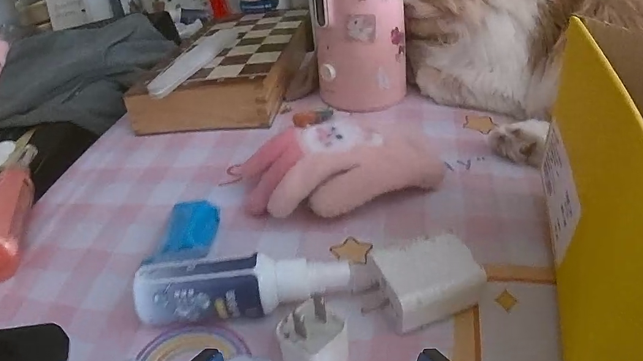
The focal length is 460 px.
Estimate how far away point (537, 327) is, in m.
0.222
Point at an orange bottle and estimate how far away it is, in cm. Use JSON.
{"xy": [2, 220], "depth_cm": 28.6}
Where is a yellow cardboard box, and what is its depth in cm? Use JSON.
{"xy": [632, 238], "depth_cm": 13.6}
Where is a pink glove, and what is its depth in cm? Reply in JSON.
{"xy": [345, 171], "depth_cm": 28.7}
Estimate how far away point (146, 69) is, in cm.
47.8
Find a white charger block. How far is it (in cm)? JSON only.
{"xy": [424, 281], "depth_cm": 22.1}
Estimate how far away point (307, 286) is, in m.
0.235
